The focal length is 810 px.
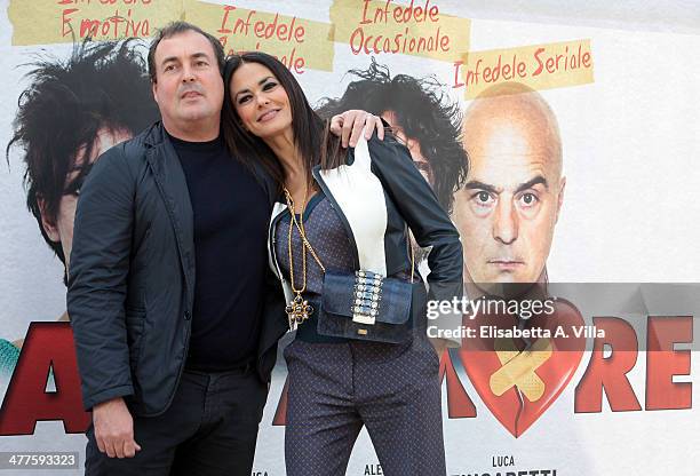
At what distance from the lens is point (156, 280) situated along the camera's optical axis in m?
2.17

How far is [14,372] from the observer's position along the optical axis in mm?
3006

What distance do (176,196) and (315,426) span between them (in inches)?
28.9

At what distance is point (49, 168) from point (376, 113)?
1.28 meters

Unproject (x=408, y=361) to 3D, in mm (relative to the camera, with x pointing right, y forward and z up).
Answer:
(161, 2207, -336)

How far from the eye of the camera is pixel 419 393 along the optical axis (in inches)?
86.3

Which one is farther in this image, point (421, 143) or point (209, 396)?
point (421, 143)

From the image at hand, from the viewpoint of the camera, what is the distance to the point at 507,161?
339 centimetres

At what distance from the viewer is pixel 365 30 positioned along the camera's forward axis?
3.24 m

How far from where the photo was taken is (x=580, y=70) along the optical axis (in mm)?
3455

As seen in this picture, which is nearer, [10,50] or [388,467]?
[388,467]

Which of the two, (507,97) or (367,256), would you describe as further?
(507,97)

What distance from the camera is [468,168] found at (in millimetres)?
3361

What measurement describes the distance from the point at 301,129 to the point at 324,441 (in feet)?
2.87

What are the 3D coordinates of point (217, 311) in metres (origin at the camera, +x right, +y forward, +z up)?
(-0.37, 2.28, -0.21)

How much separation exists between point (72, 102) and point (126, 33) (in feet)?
1.07

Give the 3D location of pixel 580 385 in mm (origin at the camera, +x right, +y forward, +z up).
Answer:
(989, 3469, -630)

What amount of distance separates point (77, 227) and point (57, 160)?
38.7 inches

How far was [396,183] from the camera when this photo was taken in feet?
7.28

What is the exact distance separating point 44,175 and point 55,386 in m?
0.79

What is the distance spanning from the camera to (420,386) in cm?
219
